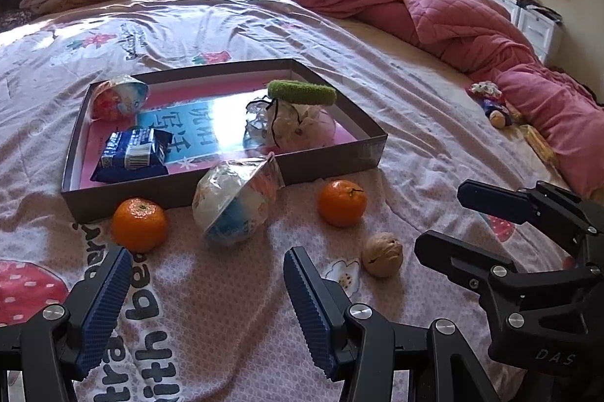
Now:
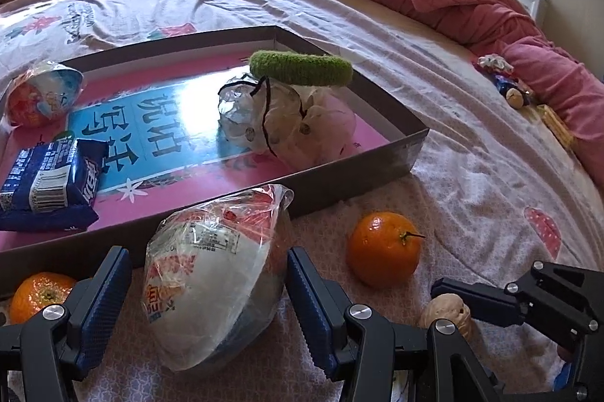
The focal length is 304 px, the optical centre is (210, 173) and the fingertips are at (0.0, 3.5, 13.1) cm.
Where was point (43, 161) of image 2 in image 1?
[131, 140]
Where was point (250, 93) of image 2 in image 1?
[266, 108]
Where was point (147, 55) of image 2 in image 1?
[193, 76]
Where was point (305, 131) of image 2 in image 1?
[299, 133]
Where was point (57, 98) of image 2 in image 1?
[132, 102]
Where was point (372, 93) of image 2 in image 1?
[353, 111]
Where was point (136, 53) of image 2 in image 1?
[185, 74]
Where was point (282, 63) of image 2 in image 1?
[286, 89]
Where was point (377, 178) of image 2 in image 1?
[348, 167]
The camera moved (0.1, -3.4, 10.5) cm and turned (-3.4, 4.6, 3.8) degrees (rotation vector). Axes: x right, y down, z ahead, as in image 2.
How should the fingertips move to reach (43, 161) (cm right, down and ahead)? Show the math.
Same point in image 1: (131, 140)
Lens distortion: too large to triangulate
Depth ~ 16.2 cm
Right of the camera ~ -9.9 cm
Down from the camera ~ -0.7 cm
From the fingertips = (right, down, depth) - fingertips = (-9.9, -0.7, 16.2) - (0.0, 3.5, 13.1) = (-9.9, -4.2, 3.1) cm
Is that point where the fingertips would close? no
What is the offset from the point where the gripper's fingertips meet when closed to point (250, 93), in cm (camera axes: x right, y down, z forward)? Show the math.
Same point in image 1: (266, 108)
Lens distortion: small
Corrected for the turn = (266, 108) rotated by (3.4, -4.6, -3.8) degrees = (237, 87)
Disparity in x = 237 - 250 = -13 px
Pixels from centre = 237 - 210 = 27 px
Depth = (focal length * move right - pixels from centre * move ahead) / disparity = (304 * 0.1 - 27 * 10.5) / (-13) = (30.4 - 283.5) / (-13) = -253.1 / (-13) = 19.5 cm
Right of the camera ~ 2.7 cm
Down from the camera ~ -5.3 cm
From the fingertips = (right, down, depth) - fingertips = (2.7, -5.3, 19.5) - (0.0, 3.5, 13.1) = (2.7, -8.8, 6.4) cm
Is that point where the fingertips would close? no
